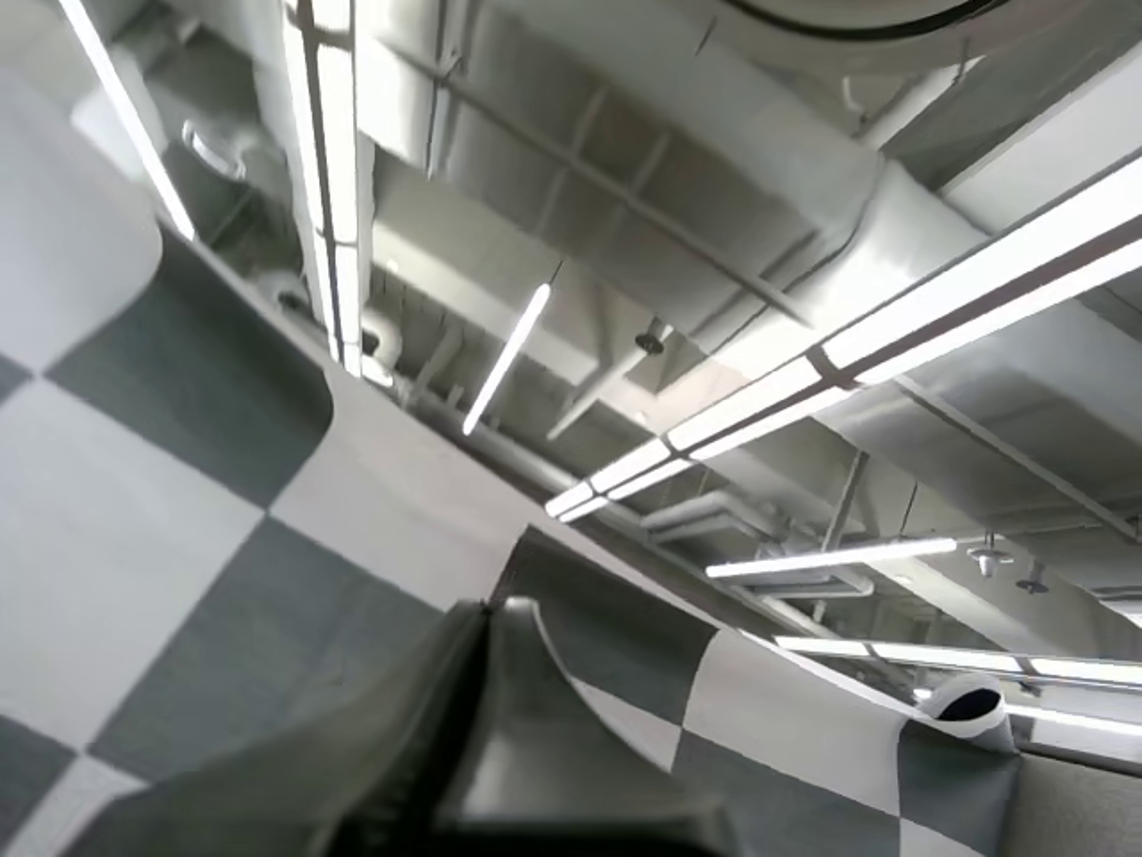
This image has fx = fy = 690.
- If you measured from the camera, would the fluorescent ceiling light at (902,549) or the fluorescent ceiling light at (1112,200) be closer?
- the fluorescent ceiling light at (1112,200)
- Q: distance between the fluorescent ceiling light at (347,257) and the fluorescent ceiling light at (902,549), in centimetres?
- around 309.6 cm
